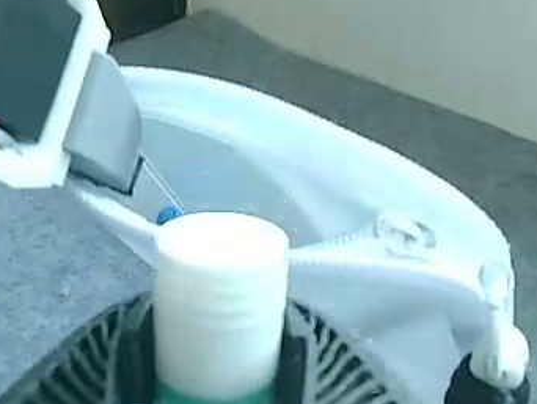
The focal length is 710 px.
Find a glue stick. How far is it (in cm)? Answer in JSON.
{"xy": [222, 260], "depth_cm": 10.4}
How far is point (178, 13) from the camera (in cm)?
79.1
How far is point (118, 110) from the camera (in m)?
0.179
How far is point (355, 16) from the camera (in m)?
0.617
